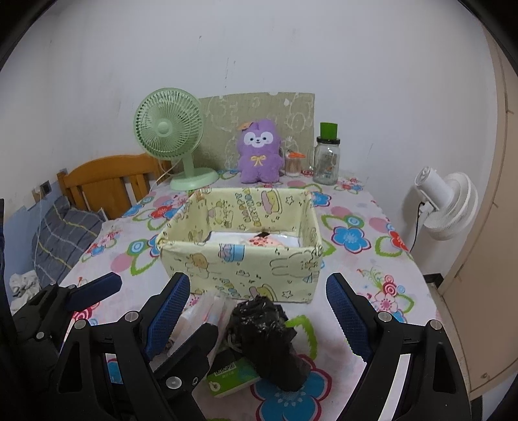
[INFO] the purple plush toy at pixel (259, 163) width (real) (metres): 0.126
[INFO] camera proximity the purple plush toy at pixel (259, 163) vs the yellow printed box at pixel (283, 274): yellow printed box
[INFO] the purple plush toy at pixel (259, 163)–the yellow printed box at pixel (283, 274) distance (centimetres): 42.4
